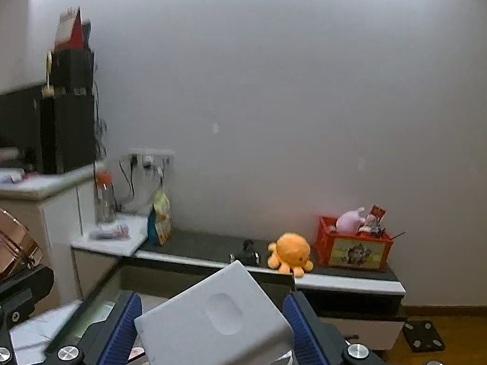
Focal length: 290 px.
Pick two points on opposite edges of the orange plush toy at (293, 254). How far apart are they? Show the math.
Actual size ≈ 17.5 cm
Endpoints: (269, 252), (311, 256)
Apparent size = √((311 - 269)² + (256 - 252)²) = 42 px
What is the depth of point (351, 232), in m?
1.127
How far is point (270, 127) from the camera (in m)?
1.205
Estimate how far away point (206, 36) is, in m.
1.098
